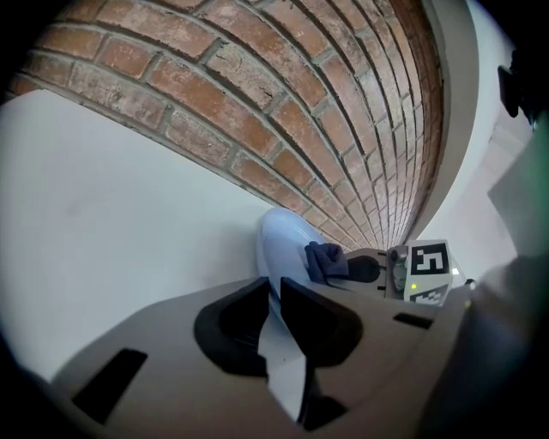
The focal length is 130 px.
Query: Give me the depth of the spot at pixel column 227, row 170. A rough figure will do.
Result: 9 inches
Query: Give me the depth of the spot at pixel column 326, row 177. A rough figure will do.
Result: 12 inches
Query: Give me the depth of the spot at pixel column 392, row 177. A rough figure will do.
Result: 14 inches
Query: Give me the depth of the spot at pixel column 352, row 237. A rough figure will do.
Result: 24 inches
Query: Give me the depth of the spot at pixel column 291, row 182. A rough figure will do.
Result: 11 inches
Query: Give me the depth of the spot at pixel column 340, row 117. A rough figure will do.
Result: 8 inches
